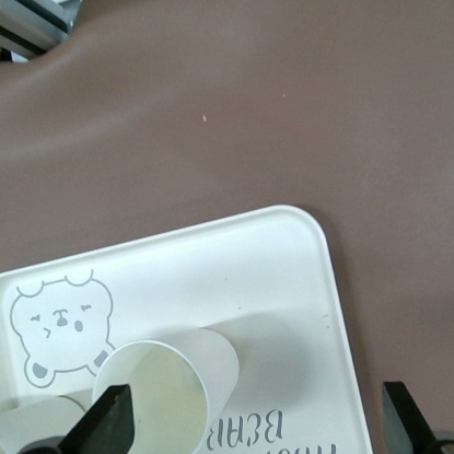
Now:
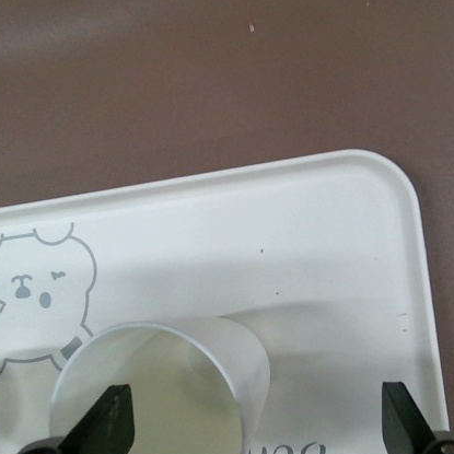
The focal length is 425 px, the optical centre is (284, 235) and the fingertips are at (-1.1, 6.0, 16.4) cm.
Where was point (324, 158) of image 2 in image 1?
[261, 212]
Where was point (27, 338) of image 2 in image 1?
[69, 354]
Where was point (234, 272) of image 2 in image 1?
[208, 296]
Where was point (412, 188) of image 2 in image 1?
[321, 230]
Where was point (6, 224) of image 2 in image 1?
[44, 274]
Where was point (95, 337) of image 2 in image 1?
[115, 351]
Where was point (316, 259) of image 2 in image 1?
[263, 282]
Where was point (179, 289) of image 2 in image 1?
[172, 310]
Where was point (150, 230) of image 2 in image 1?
[147, 270]
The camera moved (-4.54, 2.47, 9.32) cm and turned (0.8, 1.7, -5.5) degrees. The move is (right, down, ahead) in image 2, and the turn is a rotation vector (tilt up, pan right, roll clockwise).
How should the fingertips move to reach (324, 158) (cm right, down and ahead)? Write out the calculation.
Match in image 1: (261, 212)
Lens distortion: small
Without the rotation = (261, 212) rotated by (-0.8, -1.7, 5.5) degrees = (250, 215)
Parallax in x = 250 - 324 = -74 px
Pixels from centre = 250 - 284 = -34 px
Depth = (focal length · move right - pixels from centre · move ahead) / parallax = (425 · (-4.54) - (-34) · 9.32) / (-74) = (-1929.5 - (-316.88)) / (-74) = -1612.62 / (-74) = 21.8 cm
Right of the camera = (x - centre x) · depth / focal length = (324 - 284) · 21.8 / 425 = 2.1 cm
Down from the camera = (y - centre y) · depth / focal length = (158 - 235) · 21.8 / 425 = -3.9 cm
Offset = (right, down, depth) - fingertips = (2.1, -3.9, 21.8) - (-1.1, 6.0, 16.4) = (3.2, -9.9, 5.4) cm
Between the fingers? no
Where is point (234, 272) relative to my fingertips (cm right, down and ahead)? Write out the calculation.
Match in image 1: (208, 296)
Lens distortion: small
Without the rotation = (208, 296) rotated by (-0.8, -1.7, 5.5) degrees = (189, 294)
Parallax in x = 189 - 234 = -45 px
Pixels from centre = 189 - 284 = -95 px
Depth = (focal length · move right - pixels from centre · move ahead) / parallax = (425 · (-4.54) - (-95) · 9.32) / (-45) = (-1929.5 - (-885.4)) / (-45) = -1044.1 / (-45) = 23.2 cm
Right of the camera = (x - centre x) · depth / focal length = (234 - 284) · 23.2 / 425 = -2.7 cm
Down from the camera = (y - centre y) · depth / focal length = (272 - 235) · 23.2 / 425 = 2.0 cm
Offset = (right, down, depth) - fingertips = (-2.7, 2.0, 23.2) - (-1.1, 6.0, 16.4) = (-1.6, -4.0, 6.8) cm
Between the fingers? no
